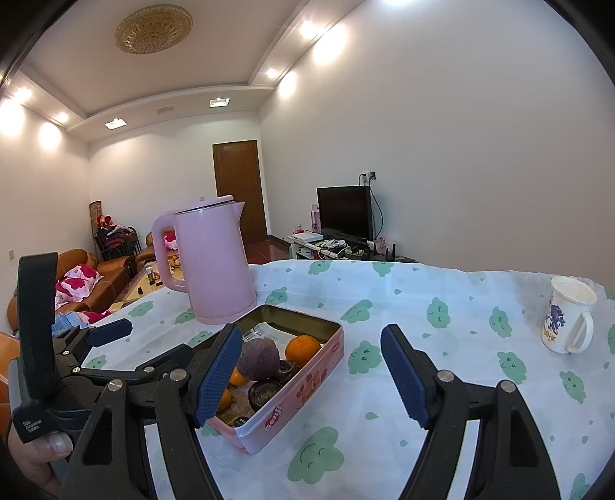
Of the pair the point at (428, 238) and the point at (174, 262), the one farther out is the point at (174, 262).
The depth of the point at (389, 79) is 129 centimetres.
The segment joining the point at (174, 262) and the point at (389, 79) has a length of 241 centimetres.
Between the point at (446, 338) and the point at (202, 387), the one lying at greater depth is the point at (446, 338).
